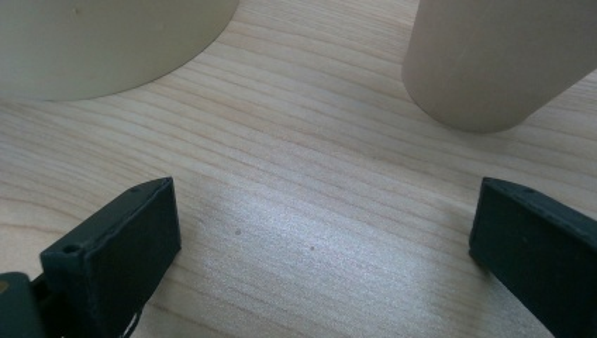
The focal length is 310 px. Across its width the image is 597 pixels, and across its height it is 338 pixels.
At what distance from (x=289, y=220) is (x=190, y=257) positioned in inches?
1.32

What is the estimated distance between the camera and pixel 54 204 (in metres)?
0.105

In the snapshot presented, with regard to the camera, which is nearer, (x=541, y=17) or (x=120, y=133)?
(x=541, y=17)

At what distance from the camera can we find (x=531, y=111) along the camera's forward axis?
10.6 centimetres

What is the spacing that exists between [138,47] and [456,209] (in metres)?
0.128

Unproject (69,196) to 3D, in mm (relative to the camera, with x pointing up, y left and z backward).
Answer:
(-10, 80, -106)

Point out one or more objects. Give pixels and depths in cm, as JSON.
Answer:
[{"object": "cup", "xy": [500, 64], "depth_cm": 8.5}, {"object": "bowl", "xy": [106, 42], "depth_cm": 10.5}]

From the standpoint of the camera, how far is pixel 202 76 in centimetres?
12.9

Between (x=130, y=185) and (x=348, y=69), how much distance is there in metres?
0.097

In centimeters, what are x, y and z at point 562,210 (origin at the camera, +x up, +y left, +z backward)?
(-0.9, -5.6, -6.4)

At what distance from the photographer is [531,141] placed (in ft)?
0.377

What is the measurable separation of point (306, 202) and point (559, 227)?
0.218ft

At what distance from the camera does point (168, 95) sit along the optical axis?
0.125 meters

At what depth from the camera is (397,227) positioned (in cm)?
10.1

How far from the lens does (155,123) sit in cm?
11.9

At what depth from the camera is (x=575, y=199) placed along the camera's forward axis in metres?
0.105

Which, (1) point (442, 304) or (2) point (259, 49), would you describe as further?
(2) point (259, 49)

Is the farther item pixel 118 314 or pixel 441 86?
pixel 441 86
